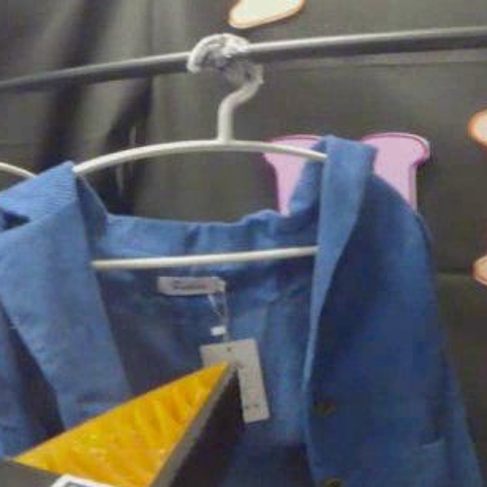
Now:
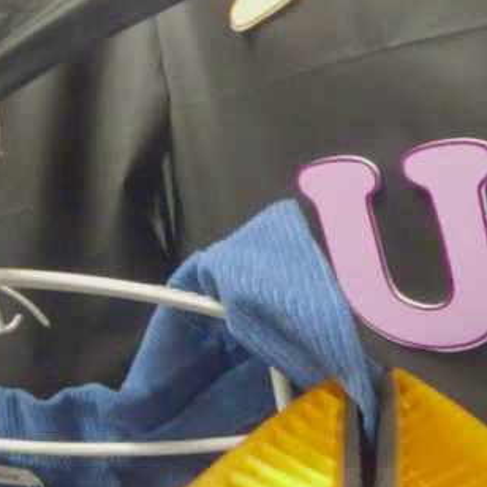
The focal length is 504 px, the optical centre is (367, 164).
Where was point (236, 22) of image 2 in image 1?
[235, 21]
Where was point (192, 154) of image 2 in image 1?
[166, 118]
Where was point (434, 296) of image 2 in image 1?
hidden
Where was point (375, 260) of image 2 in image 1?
hidden
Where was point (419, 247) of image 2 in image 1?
hidden
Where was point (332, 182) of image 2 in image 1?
[295, 154]
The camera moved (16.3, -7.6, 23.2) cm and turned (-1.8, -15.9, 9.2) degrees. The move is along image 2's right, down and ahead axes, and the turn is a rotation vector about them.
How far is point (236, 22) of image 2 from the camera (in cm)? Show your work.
Same point in image 1: (235, 21)
Lens distortion: too large to triangulate
Depth by eye: about 76.5 cm
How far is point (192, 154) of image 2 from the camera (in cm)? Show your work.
Same point in image 1: (166, 118)
Lens distortion: too large to triangulate
Depth by eye: about 86.4 cm
